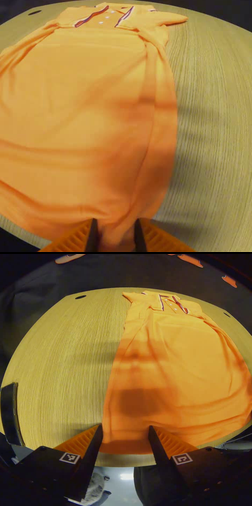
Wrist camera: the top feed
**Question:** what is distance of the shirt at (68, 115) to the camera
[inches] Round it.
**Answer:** 7 in or so.

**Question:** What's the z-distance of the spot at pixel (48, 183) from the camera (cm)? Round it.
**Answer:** Depth: 13 cm.

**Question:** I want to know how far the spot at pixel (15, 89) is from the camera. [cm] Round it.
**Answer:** Estimated at 19 cm.

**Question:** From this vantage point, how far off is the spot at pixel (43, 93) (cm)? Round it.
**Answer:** About 18 cm from the camera.

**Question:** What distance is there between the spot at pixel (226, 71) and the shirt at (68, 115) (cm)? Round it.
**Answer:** Around 24 cm.

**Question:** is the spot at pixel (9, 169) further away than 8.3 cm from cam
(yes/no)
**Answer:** Yes

